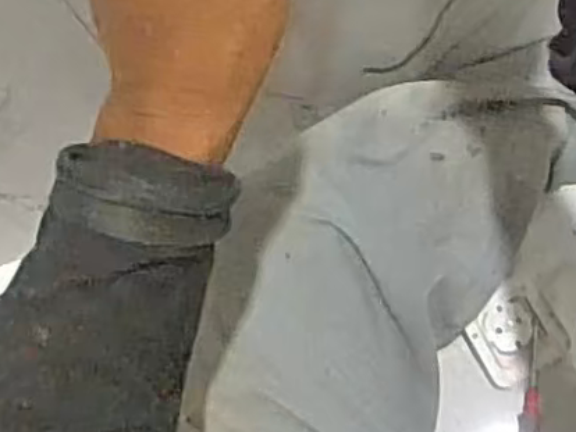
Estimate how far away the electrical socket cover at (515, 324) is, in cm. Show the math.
Opposite edges: (499, 287), (552, 363)
Actual size ≈ 7.9 cm
Size in pixels = √((552 − 499)² + (363 − 287)²) = 93 px
Focal length ≈ 820 px
Depth = focal length × actual size / size in pixels = 820 × 7.9 / 93 = 69.7 cm
